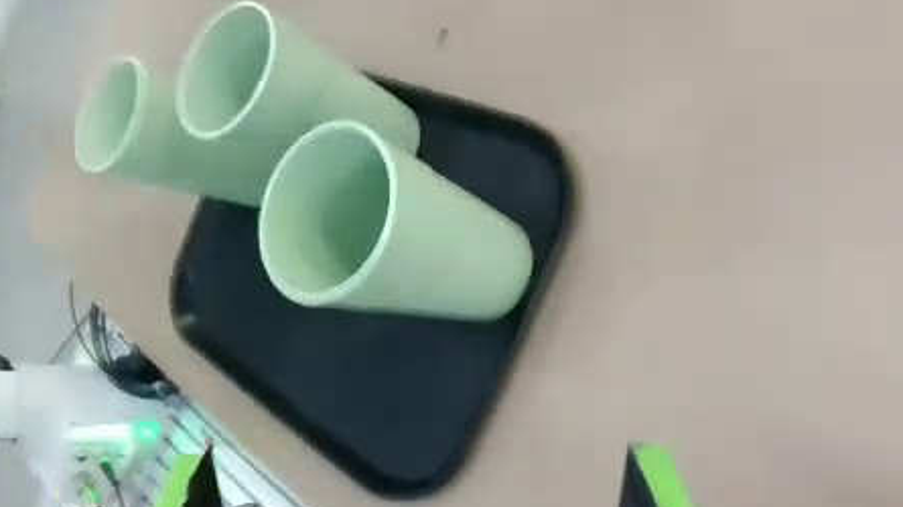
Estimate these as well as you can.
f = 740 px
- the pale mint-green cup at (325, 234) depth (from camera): 15.9 in.
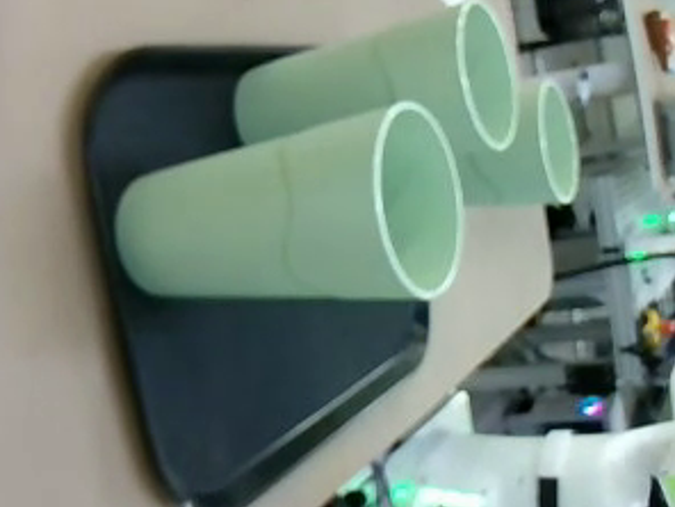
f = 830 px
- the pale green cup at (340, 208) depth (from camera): 13.1 in.
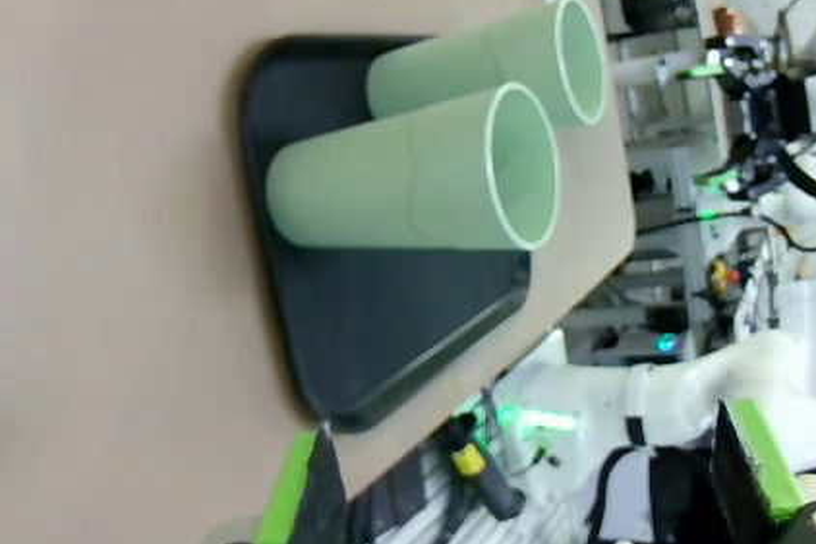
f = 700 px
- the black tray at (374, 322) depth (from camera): 19.3 in.
